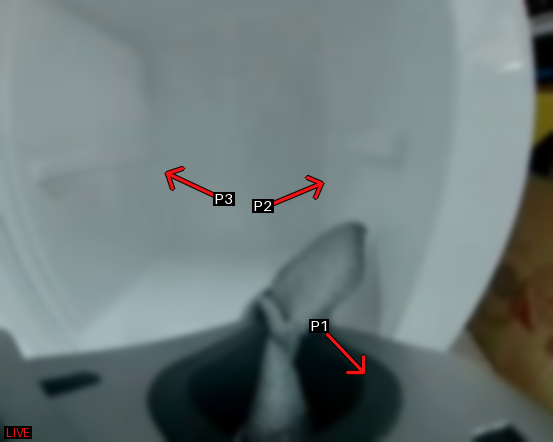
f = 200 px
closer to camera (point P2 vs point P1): point P1
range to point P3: 21 cm
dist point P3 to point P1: 25 cm
